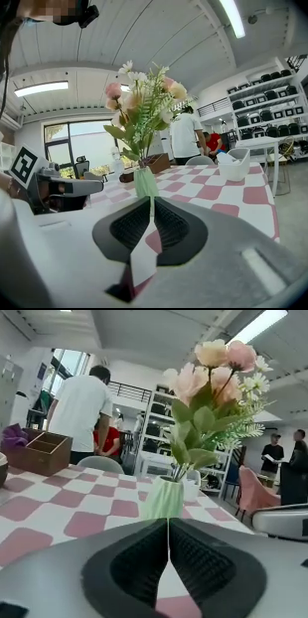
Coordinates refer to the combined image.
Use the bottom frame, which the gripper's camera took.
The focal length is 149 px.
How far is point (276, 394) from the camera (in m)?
3.309
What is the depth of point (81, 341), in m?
2.690
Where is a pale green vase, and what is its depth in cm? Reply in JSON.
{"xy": [165, 499], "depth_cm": 17.9}
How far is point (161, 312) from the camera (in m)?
1.857
